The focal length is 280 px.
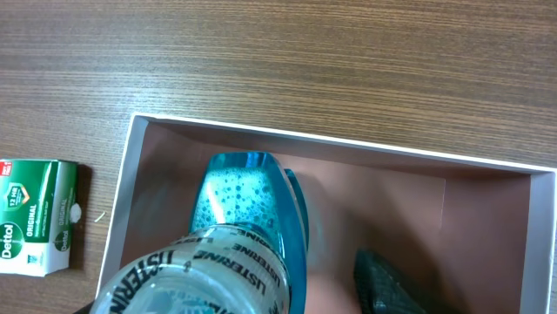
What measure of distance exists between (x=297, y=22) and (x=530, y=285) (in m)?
0.220

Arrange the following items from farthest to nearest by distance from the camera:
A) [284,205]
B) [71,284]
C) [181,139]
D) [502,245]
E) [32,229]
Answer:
[71,284] > [32,229] > [181,139] > [502,245] > [284,205]

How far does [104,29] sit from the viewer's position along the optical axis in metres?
0.253

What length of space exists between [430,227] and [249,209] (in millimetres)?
158

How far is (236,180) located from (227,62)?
0.503 feet

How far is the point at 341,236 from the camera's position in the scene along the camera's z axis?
0.690 ft

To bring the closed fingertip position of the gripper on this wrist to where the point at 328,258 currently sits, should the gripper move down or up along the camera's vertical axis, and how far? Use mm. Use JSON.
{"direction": "down", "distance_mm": 41}

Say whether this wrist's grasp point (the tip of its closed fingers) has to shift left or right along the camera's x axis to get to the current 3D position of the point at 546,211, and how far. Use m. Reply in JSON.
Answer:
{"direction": "right", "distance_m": 0.114}

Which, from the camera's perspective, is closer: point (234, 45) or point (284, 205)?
point (284, 205)

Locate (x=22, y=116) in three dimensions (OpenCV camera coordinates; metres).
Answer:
(-0.230, -0.036, 0.254)

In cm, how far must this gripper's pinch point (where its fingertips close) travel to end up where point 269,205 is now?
2.2

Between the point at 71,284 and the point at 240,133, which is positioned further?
the point at 71,284

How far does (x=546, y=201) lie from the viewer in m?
0.118

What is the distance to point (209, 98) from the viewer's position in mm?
235

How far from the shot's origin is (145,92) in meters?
0.242

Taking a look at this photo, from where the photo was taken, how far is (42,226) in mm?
210

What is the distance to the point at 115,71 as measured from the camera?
0.812ft

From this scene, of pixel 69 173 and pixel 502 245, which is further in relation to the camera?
pixel 69 173

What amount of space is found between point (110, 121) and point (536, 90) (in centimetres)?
33.9

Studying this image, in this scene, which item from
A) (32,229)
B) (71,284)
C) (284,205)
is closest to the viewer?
(284,205)

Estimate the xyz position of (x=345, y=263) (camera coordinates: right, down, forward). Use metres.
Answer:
(0.051, 0.080, 0.208)

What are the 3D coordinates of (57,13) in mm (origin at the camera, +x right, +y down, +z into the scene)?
(-203, -133, 261)

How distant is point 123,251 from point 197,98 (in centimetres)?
13.7

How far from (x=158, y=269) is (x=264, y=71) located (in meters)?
0.195

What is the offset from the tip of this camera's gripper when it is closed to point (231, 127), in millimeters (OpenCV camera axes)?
(-21, -48, 37)

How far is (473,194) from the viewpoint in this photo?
0.169 metres

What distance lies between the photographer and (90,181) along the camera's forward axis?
0.785 ft
